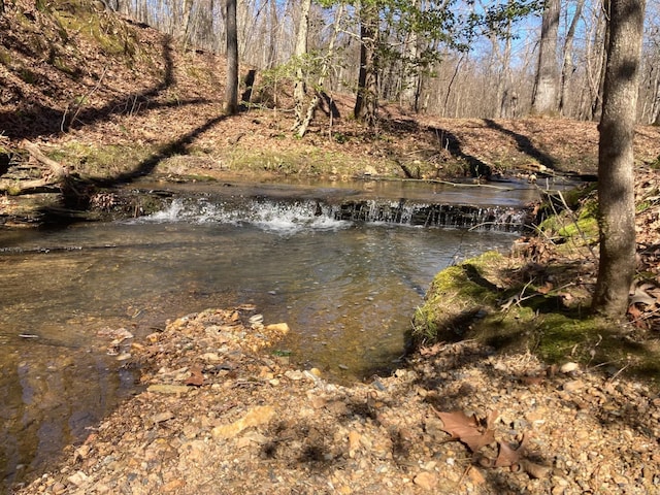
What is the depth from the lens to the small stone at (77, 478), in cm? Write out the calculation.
Edge pixels: (70, 483), (85, 474)
Physical size across the view ≈ 9.6 cm
Size in pixels = √((85 - 70)² + (483 - 474)²) = 17 px
Focal length ≈ 440 px
Distance = focal length × physical size / size in pixels = 440 × 9.6 / 17 = 248.5 cm
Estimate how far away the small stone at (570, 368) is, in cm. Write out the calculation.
Edge pixels: (559, 369), (579, 365)
Physical size across the view ≈ 13.0 cm
Size in pixels = √((579 - 559)² + (369 - 365)²) = 20 px
Distance = focal length × physical size / size in pixels = 440 × 13.0 / 20 = 286.0 cm
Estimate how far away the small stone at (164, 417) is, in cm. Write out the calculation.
Edge pixels: (151, 421), (173, 413)
Physical size across the view ≈ 15.4 cm
Size in pixels = √((173 - 151)² + (421 - 413)²) = 23 px
Distance = focal length × physical size / size in pixels = 440 × 15.4 / 23 = 294.6 cm
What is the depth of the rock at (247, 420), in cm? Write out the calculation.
Edge pixels: (212, 435), (274, 409)
Physical size across the view ≈ 41.8 cm
Size in pixels = √((274 - 212)² + (435 - 409)²) = 67 px
Distance = focal length × physical size / size in pixels = 440 × 41.8 / 67 = 274.5 cm
